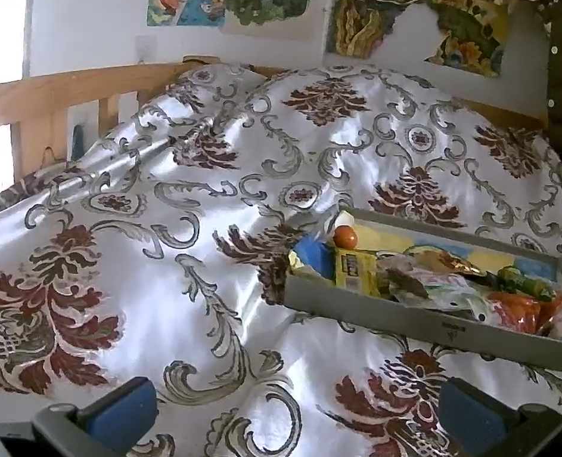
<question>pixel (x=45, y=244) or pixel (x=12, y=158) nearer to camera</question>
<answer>pixel (x=45, y=244)</answer>
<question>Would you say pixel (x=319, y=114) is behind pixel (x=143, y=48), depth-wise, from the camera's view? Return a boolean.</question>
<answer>false</answer>
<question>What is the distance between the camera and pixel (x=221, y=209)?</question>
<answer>534 mm</answer>
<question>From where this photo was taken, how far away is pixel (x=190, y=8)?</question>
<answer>1221 mm</answer>
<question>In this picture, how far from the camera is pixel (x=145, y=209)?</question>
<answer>454 mm</answer>
